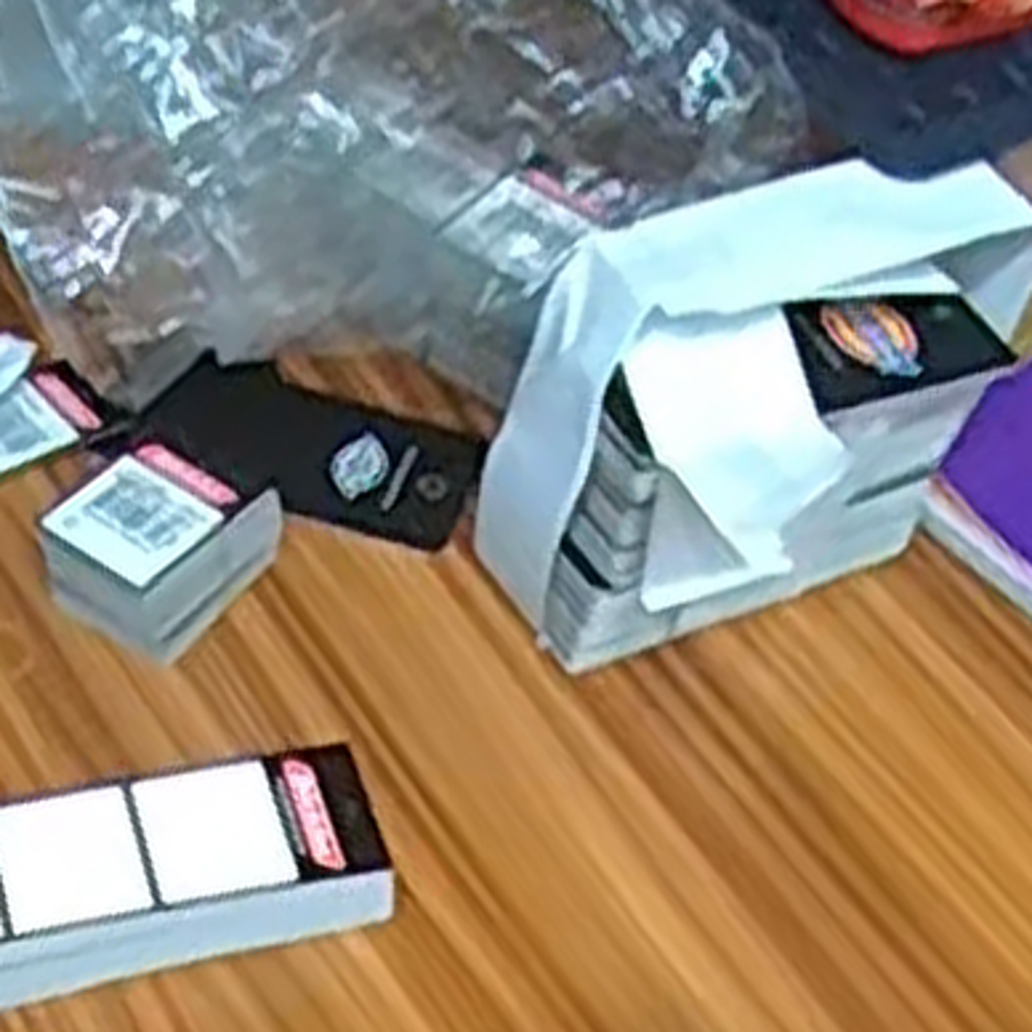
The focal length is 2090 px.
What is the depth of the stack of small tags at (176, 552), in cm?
54.3
